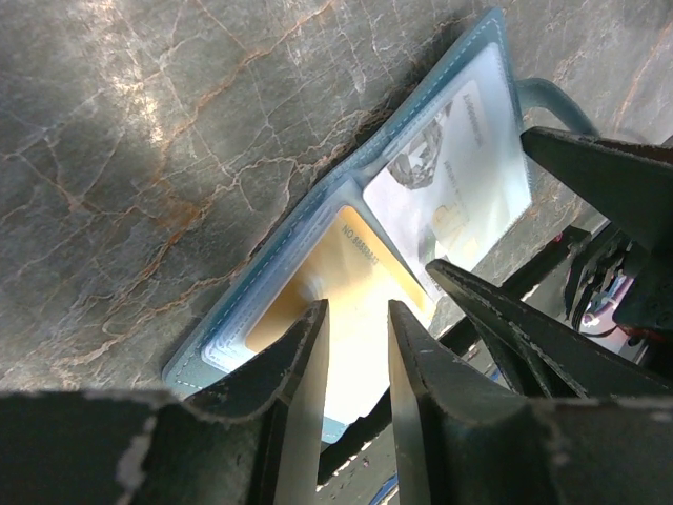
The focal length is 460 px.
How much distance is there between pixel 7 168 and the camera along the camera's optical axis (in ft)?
0.295

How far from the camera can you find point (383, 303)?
177 mm

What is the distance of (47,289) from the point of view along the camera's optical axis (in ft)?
0.341

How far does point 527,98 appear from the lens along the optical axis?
0.625ft

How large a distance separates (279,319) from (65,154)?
7.6cm

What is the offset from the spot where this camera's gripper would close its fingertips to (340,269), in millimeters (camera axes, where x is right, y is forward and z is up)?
(-5, 5, 13)

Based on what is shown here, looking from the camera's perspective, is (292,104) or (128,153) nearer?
(128,153)

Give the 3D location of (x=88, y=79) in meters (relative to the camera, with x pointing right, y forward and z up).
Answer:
(-0.049, 0.092, 0.034)

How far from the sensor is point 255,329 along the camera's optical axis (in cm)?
14.5

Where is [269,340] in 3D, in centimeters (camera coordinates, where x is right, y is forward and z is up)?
(-2.2, 15.0, -2.9)

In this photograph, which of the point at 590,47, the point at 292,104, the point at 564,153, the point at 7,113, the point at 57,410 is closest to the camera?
the point at 57,410

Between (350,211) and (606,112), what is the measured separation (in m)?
0.215

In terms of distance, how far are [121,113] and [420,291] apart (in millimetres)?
129

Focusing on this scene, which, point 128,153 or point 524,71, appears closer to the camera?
point 128,153

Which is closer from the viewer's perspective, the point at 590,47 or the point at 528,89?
the point at 528,89

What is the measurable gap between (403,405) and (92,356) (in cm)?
8.0

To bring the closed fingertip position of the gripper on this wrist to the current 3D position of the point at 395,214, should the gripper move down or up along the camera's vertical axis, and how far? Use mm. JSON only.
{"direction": "up", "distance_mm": 32}

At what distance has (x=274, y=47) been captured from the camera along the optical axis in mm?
114

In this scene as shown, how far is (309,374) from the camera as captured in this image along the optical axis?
9.4 cm

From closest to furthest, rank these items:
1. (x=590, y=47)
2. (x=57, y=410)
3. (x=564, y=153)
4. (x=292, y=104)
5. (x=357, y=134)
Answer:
1. (x=57, y=410)
2. (x=292, y=104)
3. (x=357, y=134)
4. (x=564, y=153)
5. (x=590, y=47)

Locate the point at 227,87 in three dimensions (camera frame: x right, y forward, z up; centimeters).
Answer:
(-2.6, 11.1, 3.9)

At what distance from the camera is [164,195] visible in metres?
0.112

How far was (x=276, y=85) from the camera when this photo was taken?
119 mm

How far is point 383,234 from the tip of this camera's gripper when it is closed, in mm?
29

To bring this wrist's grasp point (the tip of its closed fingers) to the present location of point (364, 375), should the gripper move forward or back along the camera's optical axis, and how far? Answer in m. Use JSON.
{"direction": "forward", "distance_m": 0.043}

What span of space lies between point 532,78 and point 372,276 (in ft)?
0.380

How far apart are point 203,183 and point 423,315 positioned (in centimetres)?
11.6
